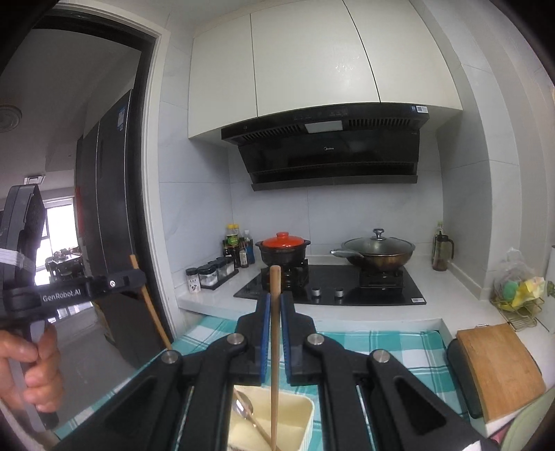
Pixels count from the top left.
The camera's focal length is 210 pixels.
**Question:** What is the distance between the metal spoon at <245, 408> and the dark fridge at <108, 208>, measured point to point?
**Answer:** ~110.7 centimeters

**Question:** From where this photo was taken, how far away is the metal spoon at <245, 408>?
**Answer:** ~28.1 centimeters

**Question:** What's the depth to the dark fridge at <108, 208>?
**Answer:** ~86.4 centimeters

**Question:** What's the spatial distance between the surface at <165, 398> and the surface at <418, 245>?
**Answer:** ~122.8 centimeters

